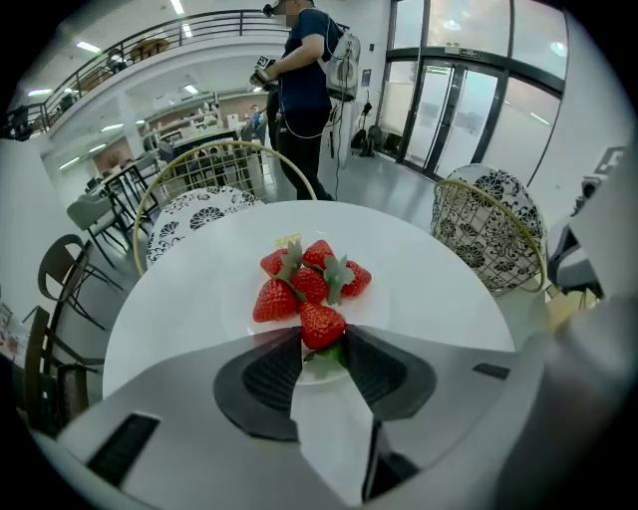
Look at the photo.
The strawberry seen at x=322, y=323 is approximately 1.3 inches in width.
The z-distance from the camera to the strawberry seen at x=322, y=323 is 4.2 inches.
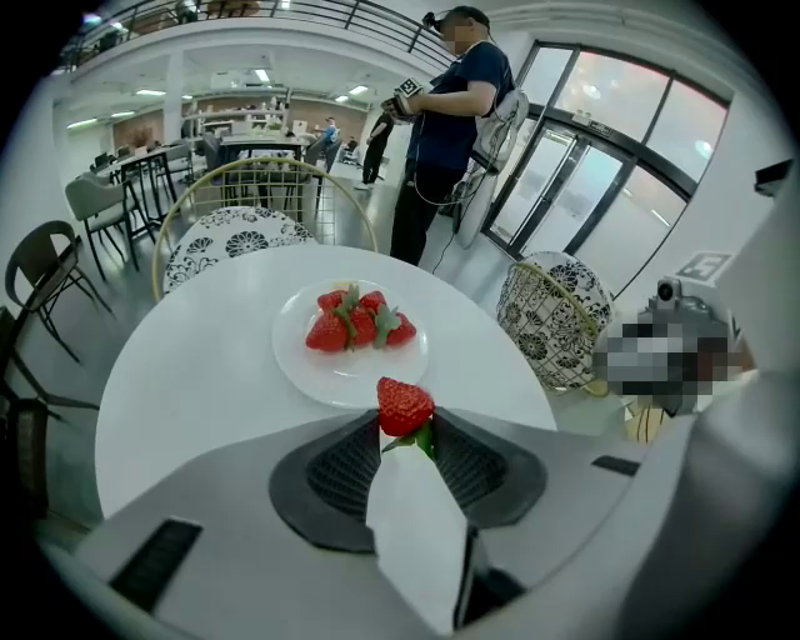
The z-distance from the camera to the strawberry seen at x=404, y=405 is 4.3 inches.
